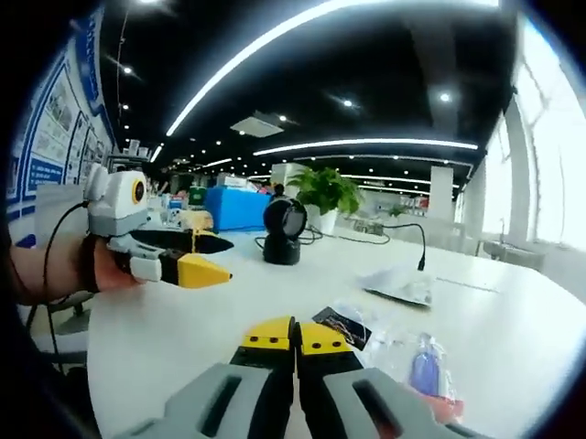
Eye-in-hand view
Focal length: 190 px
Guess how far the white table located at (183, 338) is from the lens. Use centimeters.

Roughly 13.4 centimeters.

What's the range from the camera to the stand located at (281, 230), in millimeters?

I'd say 388 millimeters.

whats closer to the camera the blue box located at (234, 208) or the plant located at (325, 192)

It's the blue box.

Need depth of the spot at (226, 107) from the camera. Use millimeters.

It's about 3270 millimeters away.

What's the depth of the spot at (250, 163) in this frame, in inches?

I'd estimate 216.1 inches.

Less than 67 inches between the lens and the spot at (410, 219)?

Yes.

